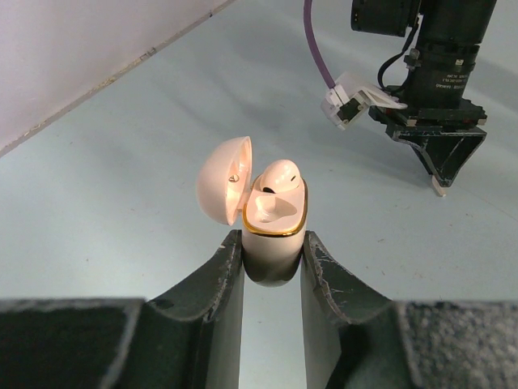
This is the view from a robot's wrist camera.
Let's figure out how wide the earbud @ [281, 177] is.
0.016 metres
From where the camera stands, is the earbud @ [281, 177] or the cream charging case closer?
The cream charging case
